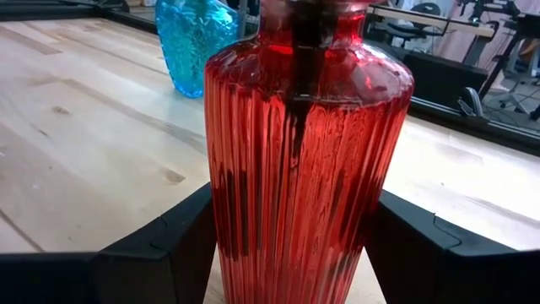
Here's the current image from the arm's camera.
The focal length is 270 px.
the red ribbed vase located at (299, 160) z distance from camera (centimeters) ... 6.2
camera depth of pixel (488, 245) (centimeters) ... 6.0
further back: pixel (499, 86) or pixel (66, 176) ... pixel (499, 86)
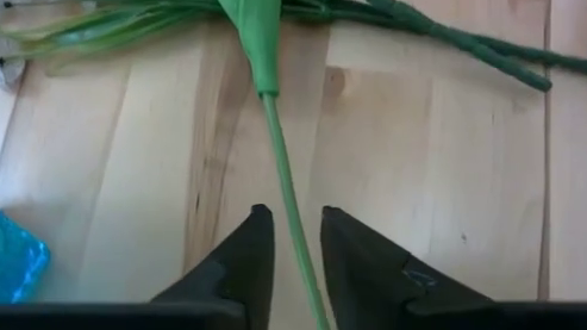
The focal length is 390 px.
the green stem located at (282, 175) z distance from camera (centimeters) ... 15.0
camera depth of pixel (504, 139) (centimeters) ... 15.2
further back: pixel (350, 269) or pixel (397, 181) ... pixel (397, 181)
